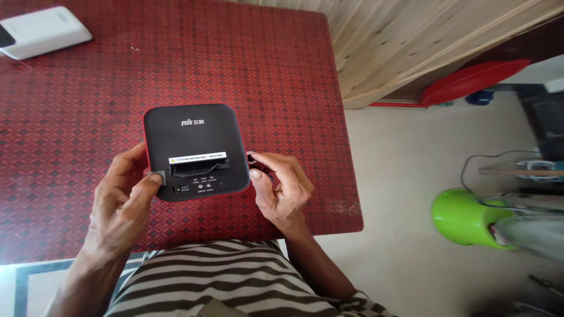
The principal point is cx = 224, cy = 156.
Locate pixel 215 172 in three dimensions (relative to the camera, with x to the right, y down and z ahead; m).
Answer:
(-0.011, 0.027, 0.183)

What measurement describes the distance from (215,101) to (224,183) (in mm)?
235

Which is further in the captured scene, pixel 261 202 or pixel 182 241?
pixel 182 241

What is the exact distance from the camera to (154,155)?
0.171 metres

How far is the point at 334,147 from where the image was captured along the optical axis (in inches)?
12.64

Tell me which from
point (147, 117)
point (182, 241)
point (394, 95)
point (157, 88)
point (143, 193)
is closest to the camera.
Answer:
point (143, 193)

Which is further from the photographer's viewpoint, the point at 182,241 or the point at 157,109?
the point at 182,241

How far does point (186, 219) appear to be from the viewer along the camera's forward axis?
25.8 centimetres

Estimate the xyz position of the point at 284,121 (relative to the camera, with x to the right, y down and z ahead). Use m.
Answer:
(0.133, -0.104, 0.314)

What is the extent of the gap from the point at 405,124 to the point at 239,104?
1966 millimetres

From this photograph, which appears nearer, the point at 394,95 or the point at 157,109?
the point at 157,109

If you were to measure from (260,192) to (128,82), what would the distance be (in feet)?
1.185

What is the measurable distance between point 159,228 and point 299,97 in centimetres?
46.0

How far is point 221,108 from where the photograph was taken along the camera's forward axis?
7.44 inches

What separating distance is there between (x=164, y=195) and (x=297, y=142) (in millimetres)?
291

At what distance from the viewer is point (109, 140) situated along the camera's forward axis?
0.262 metres

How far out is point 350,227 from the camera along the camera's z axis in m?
0.301

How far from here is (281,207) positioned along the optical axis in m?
0.176

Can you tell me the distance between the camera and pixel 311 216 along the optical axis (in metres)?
0.293

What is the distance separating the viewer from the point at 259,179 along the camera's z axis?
0.168 metres

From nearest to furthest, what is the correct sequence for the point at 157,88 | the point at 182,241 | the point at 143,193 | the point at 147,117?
1. the point at 143,193
2. the point at 147,117
3. the point at 182,241
4. the point at 157,88

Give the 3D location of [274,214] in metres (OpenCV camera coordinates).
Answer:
(0.067, 0.101, 0.186)

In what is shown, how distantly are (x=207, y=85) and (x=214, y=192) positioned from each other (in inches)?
11.39
